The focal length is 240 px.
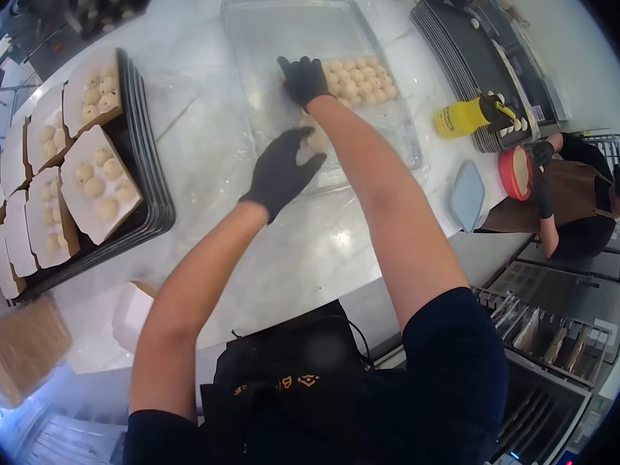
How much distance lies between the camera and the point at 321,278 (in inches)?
21.34

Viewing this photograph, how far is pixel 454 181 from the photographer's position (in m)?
0.600

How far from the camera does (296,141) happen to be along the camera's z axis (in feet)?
1.114

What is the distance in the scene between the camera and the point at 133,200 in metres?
0.278

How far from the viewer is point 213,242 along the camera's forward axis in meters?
0.289

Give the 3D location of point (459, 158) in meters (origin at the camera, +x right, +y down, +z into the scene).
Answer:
(0.468, -0.226, 0.606)

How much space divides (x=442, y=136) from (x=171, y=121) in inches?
28.35

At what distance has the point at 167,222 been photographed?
1.252 ft

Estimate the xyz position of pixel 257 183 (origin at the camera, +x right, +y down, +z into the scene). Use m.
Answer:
(-0.075, -0.071, 0.330)

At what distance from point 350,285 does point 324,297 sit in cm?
6.9

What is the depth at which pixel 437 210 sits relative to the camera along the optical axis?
604 mm

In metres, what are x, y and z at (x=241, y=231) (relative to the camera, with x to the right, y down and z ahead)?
(-0.087, -0.002, 0.296)

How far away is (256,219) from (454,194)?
0.584m

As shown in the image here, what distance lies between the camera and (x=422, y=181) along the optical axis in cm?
52.7

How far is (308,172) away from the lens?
0.335 m
